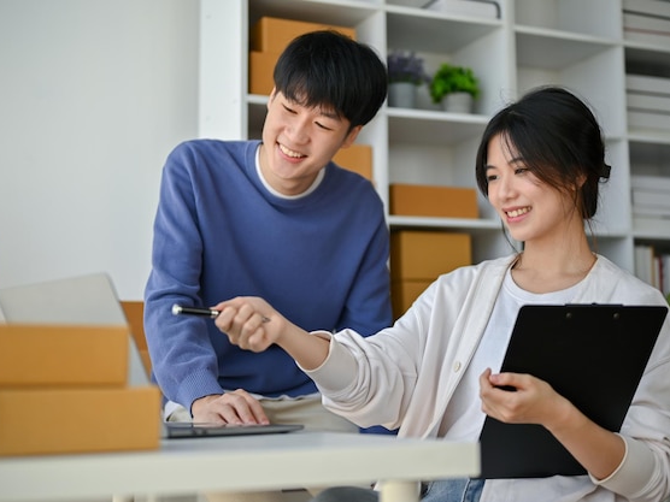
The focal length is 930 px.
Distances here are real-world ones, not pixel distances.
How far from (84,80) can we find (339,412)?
1833mm

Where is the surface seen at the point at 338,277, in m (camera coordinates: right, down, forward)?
(0.01, 0.06, 2.02)

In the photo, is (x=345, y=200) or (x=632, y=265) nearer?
(x=345, y=200)

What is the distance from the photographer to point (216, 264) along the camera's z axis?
1915 mm

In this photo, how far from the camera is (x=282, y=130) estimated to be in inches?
75.8

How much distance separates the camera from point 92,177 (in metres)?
2.89

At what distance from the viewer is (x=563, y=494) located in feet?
4.35

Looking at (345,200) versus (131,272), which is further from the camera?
(131,272)

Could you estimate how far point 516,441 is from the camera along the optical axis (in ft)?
4.13

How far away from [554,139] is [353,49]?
1.85 ft

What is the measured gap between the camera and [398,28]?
3285 mm

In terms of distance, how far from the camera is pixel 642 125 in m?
3.62

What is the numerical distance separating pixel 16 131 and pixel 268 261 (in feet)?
4.00

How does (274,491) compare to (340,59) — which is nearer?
(274,491)

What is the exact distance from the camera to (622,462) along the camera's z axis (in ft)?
4.14

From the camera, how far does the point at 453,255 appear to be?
123 inches

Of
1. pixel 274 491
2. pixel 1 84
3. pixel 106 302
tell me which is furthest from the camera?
pixel 1 84

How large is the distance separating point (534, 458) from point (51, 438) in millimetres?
787

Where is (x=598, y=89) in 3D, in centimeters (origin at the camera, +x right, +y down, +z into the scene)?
(101, -62, 357)

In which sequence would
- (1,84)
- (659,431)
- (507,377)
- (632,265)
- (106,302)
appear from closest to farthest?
(106,302), (507,377), (659,431), (1,84), (632,265)

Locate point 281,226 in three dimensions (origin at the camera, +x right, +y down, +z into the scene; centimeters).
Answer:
(-12, -5, 200)

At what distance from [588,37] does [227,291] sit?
2111mm

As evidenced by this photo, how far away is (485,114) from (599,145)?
1.78 m
